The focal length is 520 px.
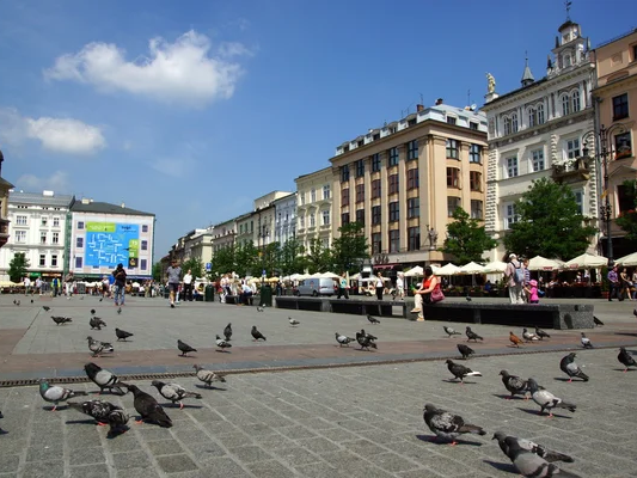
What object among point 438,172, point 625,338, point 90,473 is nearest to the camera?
point 90,473

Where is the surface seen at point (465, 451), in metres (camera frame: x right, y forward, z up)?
(1.05, 3.72, -1.51)

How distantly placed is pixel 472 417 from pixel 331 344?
541cm

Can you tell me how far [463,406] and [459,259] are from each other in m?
42.7

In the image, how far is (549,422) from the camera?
179 inches

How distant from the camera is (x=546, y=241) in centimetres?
3714

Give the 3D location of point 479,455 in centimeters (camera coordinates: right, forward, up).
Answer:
(111, 361, -150)

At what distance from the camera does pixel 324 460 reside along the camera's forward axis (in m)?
3.45

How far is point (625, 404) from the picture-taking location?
5235 millimetres

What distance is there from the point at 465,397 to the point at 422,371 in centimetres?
172

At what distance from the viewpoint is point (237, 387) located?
5846 millimetres

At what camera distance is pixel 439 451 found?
3.71 m

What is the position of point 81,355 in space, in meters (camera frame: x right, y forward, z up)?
(-3.55, 7.78, -1.75)

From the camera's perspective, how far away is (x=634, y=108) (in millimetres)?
37926

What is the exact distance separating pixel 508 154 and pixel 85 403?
160ft

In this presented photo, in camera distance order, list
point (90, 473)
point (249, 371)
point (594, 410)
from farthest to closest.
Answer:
point (249, 371)
point (594, 410)
point (90, 473)

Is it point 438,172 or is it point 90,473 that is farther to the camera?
point 438,172

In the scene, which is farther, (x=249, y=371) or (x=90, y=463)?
(x=249, y=371)

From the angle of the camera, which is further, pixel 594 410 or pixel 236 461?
pixel 594 410

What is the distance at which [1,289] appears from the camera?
63973 millimetres

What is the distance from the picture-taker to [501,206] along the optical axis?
48.7 meters

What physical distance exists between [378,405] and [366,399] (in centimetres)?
27

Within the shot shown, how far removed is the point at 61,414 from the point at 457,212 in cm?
4665
